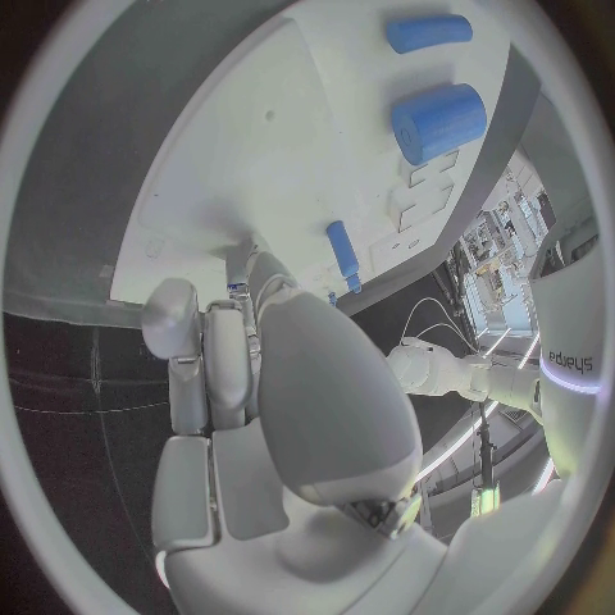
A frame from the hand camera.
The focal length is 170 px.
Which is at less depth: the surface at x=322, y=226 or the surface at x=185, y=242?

The surface at x=185, y=242

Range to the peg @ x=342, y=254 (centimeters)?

13.9 cm

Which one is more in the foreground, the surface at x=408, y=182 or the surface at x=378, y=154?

The surface at x=378, y=154

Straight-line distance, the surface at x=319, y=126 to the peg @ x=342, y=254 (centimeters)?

8.1 cm

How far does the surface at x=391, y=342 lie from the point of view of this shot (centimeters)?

71.8 cm

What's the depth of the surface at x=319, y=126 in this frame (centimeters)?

7.9 cm

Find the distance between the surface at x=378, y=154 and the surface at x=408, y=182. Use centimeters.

4.4 cm

